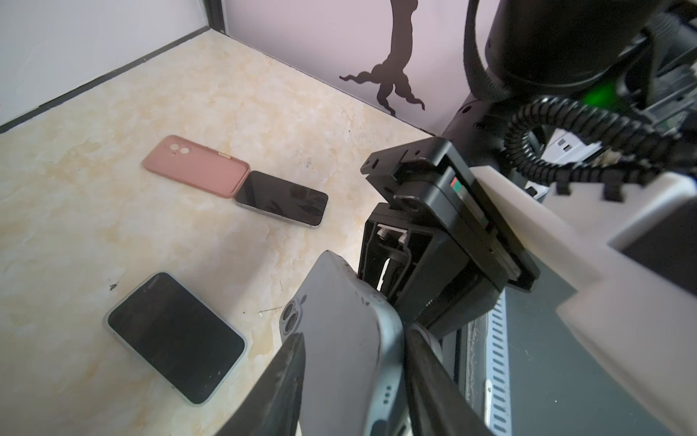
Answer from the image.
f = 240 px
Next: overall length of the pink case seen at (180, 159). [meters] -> I'd say 0.157 m.
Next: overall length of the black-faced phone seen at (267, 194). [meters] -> I'd say 0.145 m.
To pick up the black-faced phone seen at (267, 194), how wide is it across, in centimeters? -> I'd estimate 6.7 cm.
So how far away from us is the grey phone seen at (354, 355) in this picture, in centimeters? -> The camera is 9.5 cm from the grey phone seen at (354, 355).
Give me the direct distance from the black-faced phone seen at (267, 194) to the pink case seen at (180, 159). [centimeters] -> Around 15.7 cm, point to point.
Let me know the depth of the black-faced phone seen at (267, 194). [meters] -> Maybe 0.417 m.
